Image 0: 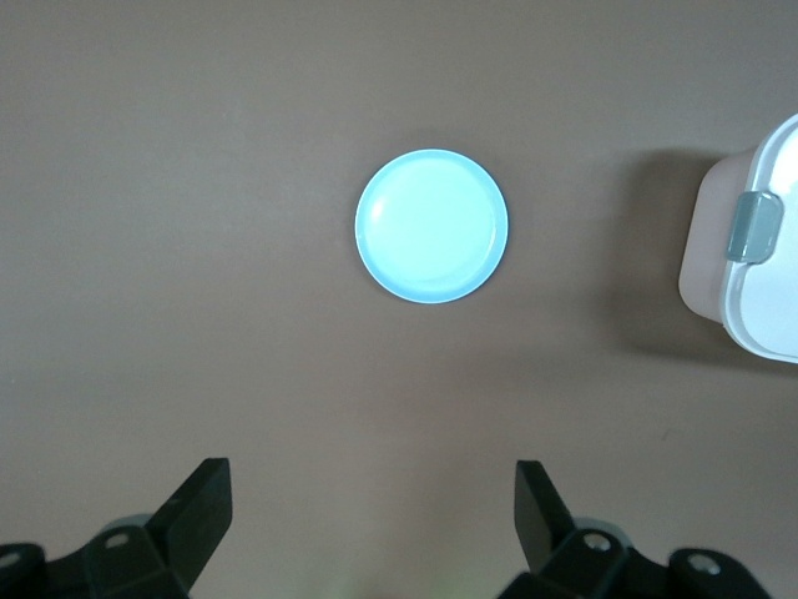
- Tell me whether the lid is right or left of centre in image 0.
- right
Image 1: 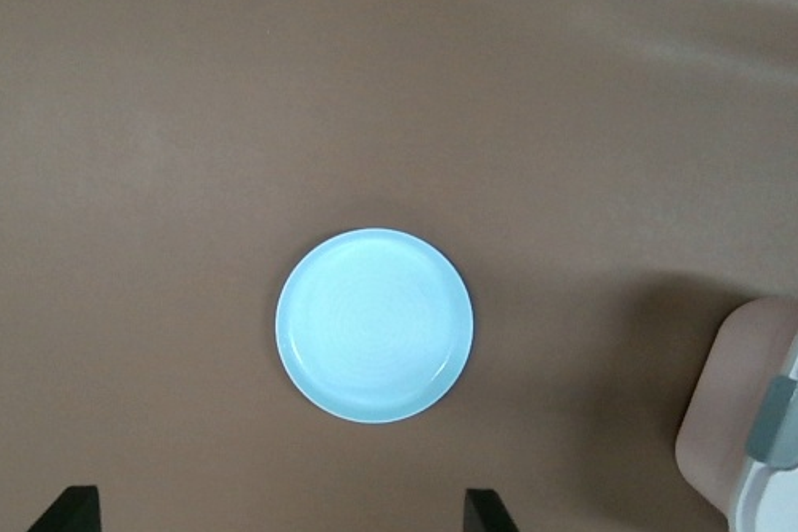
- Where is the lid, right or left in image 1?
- right
